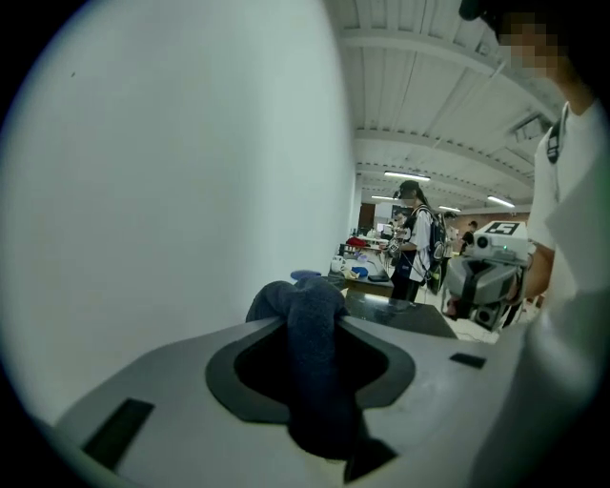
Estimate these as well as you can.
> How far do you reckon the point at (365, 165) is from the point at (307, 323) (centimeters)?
440.6 centimeters.
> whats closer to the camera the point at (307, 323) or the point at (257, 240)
The point at (307, 323).
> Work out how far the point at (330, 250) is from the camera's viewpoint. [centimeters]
96.6 centimeters.
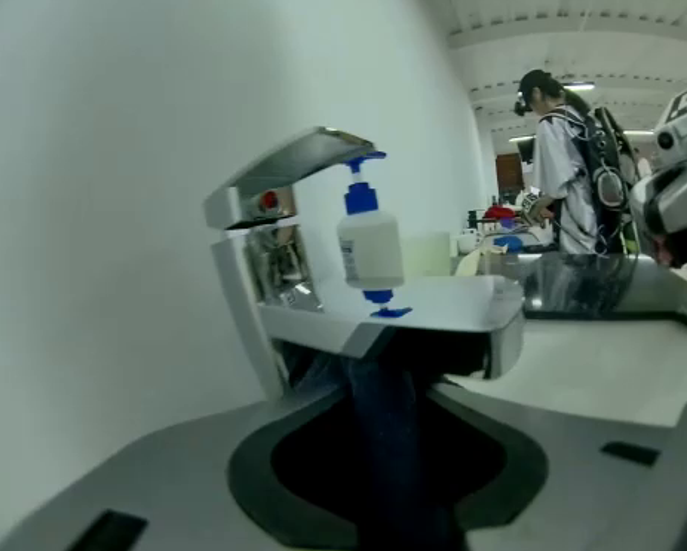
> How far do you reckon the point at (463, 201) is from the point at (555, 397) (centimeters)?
124.6 centimeters.
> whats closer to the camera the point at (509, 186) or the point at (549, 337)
The point at (549, 337).
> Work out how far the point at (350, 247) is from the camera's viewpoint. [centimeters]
17.8 centimeters.
